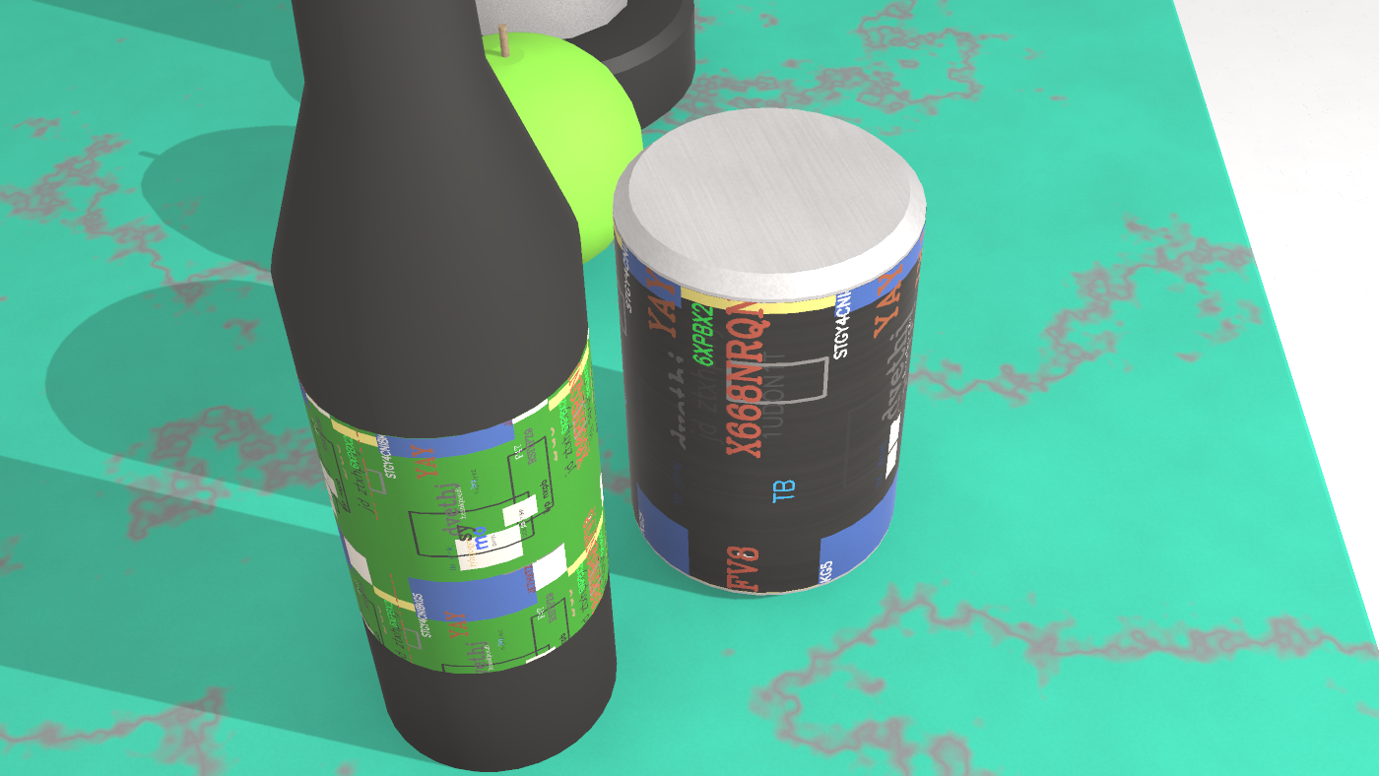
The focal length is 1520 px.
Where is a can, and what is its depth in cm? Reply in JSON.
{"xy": [766, 343], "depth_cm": 34.1}
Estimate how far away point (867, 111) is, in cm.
57.6
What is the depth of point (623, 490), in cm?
43.6
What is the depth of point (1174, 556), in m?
0.414
